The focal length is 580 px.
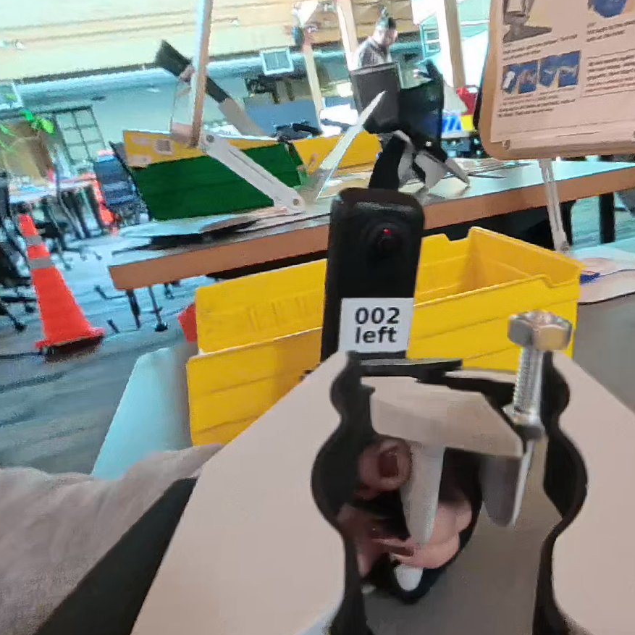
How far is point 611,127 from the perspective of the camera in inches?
24.64

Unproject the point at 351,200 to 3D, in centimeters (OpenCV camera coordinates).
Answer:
(2.0, -5.2, 28.4)

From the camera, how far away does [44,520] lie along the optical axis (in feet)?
1.01

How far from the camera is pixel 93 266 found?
555.8 centimetres

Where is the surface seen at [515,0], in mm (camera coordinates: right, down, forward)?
(255, -384, 745)

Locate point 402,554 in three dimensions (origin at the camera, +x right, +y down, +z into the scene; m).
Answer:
(0.039, 0.106, 0.245)

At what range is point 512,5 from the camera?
29.50 inches

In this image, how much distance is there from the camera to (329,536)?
0.265 ft

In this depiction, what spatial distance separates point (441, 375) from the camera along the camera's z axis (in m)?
0.26

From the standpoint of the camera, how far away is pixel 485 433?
0.521ft

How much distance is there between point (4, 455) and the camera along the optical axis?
234.0 cm

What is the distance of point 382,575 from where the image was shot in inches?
10.69
